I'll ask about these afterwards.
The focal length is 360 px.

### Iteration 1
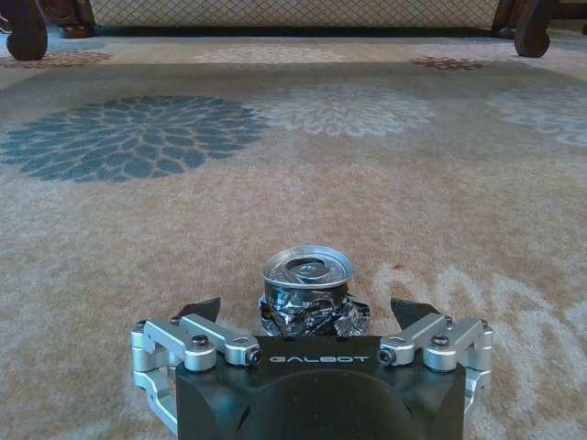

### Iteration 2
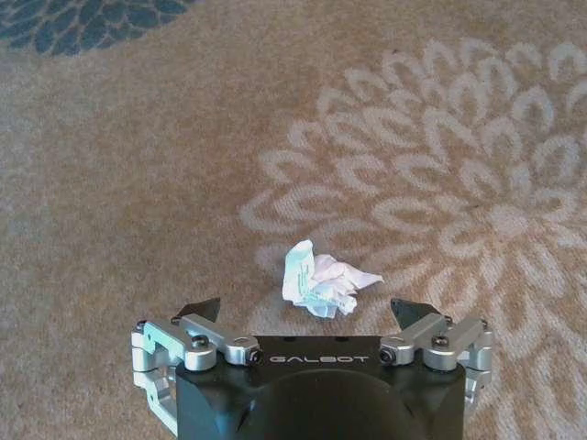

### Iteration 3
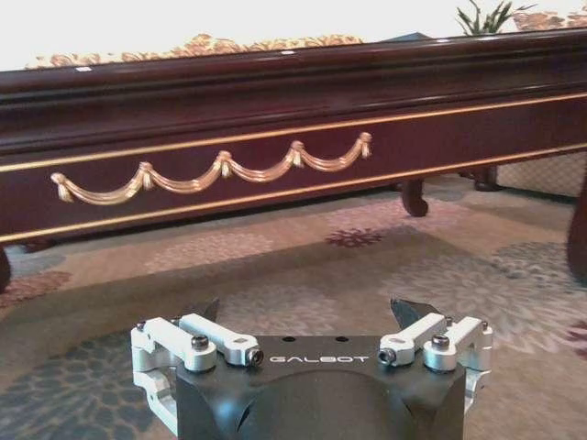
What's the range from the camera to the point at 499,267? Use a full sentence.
Seen from the camera, the point at 499,267 lies at a depth of 0.93 m.
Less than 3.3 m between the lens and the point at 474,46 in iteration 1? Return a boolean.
True
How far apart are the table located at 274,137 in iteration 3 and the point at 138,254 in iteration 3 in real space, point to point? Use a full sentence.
The actual distance between the table located at 274,137 in iteration 3 and the point at 138,254 in iteration 3 is close to 1.08 m.
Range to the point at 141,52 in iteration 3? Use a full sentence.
The distance from the camera to the point at 141,52 in iteration 3 is 2.23 m.
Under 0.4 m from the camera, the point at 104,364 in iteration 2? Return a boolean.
True
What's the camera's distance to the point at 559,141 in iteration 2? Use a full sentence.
The point at 559,141 in iteration 2 sits 0.33 m from the camera.
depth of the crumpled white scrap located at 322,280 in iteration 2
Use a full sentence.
The z-distance from the camera to the crumpled white scrap located at 322,280 in iteration 2 is 0.29 m.
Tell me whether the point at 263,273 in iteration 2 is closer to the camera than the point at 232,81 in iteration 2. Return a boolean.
True
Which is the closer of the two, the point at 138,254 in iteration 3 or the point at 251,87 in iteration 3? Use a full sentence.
The nearer to the camera, of the point at 138,254 in iteration 3 and the point at 251,87 in iteration 3, is the point at 251,87 in iteration 3.
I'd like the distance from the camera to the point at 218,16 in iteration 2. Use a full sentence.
The image puts the point at 218,16 in iteration 2 at a depth of 0.45 m.
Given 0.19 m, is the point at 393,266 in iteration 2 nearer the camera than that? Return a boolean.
False
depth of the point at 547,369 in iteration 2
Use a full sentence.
The distance between the lens and the point at 547,369 in iteration 2 is 0.26 m.
